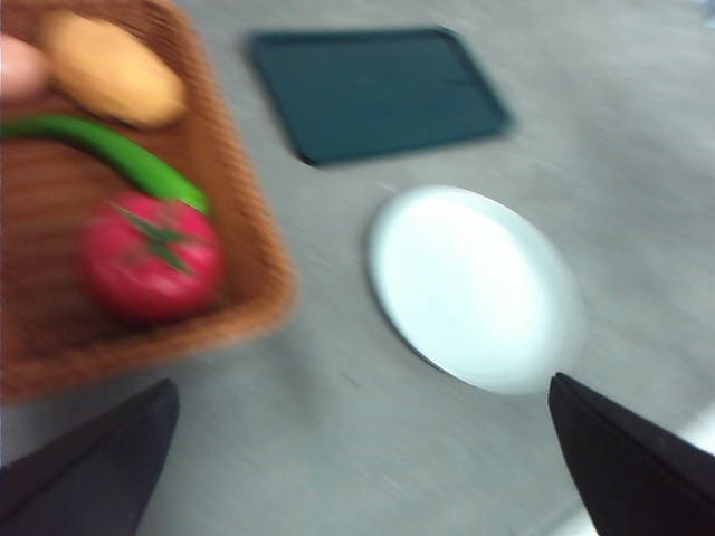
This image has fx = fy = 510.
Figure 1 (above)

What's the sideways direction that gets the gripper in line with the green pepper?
left
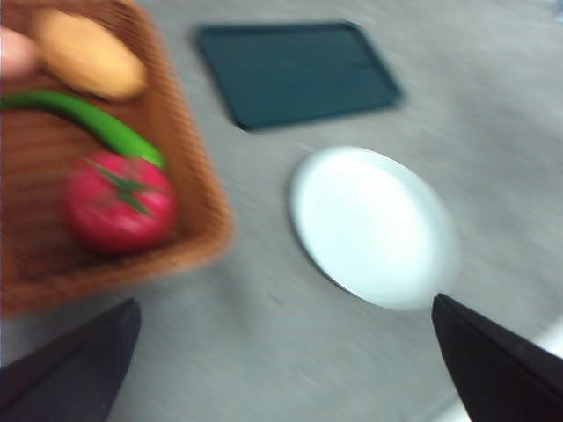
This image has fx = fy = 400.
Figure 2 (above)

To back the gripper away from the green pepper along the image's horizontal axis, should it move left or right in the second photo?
right
